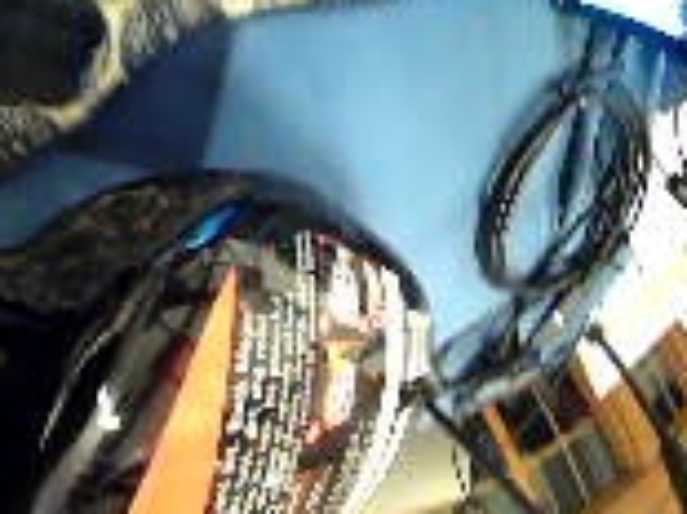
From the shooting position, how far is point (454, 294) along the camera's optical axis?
22.9 cm

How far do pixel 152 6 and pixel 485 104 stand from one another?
0.146 meters

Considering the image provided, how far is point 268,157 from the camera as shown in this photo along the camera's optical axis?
133 millimetres

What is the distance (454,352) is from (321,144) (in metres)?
0.218

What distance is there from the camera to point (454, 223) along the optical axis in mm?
189

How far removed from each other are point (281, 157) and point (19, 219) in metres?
0.123

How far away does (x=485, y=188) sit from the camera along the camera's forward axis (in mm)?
180

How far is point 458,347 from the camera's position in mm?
282

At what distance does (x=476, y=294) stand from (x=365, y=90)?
0.531ft

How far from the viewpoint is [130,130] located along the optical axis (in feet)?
0.340

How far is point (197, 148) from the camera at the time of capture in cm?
11.8

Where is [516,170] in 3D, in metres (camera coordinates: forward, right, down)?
(0.179, 0.096, -0.044)

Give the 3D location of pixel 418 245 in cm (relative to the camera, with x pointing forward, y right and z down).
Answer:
(19.0, 4.2, -0.6)

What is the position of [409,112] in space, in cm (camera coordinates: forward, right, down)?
(14.3, 3.2, -6.1)

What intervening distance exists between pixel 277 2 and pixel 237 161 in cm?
6.4

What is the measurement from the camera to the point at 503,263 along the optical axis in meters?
0.216

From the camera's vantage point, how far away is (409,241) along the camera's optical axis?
18.6 cm
